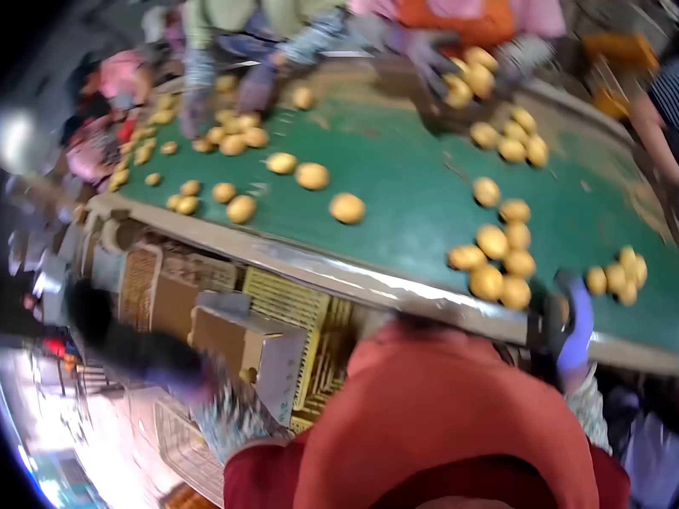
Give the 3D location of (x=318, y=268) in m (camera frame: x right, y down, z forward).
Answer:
(-0.034, 0.023, 0.417)

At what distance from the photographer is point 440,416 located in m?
0.189

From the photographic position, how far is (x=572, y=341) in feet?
0.720

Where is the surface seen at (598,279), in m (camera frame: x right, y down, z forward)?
(0.479, 0.040, 0.302)

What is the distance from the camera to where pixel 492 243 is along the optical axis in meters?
0.371

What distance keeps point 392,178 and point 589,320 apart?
413 millimetres

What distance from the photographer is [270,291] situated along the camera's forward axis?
36.37 inches

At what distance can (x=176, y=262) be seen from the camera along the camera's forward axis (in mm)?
833

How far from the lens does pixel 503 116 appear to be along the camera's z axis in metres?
0.416

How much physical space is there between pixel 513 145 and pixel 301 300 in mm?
774

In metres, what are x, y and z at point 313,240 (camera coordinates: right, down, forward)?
(-0.049, -0.026, 0.501)

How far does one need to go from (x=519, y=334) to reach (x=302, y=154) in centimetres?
54.4

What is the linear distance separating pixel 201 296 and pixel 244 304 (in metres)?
0.175

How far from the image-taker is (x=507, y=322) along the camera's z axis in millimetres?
335

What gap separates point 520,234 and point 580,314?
17.6 centimetres

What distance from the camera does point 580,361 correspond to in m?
0.211

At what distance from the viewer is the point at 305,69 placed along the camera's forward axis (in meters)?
0.578
